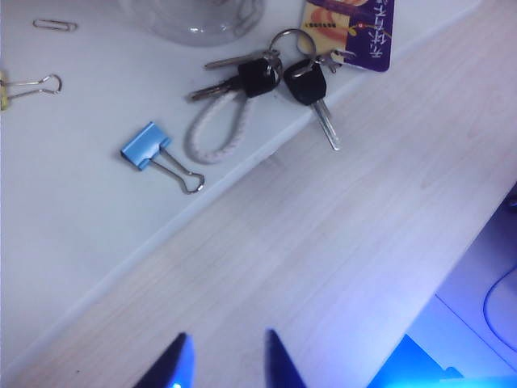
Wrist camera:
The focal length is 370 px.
Reading the picture like a line of English text, which of the printed card at pixel x=349, y=24 or the blue binder clip at pixel x=146, y=145 would you reach last?
Answer:
the printed card
From the camera's view, if the gripper moved a little leftward, would the space between it and the printed card at pixel x=349, y=24 get larger or smaller?
Answer:
larger
If this photo were flipped left to right, which half would the blue binder clip at pixel x=146, y=145 appear in, right or left?
Answer:
right
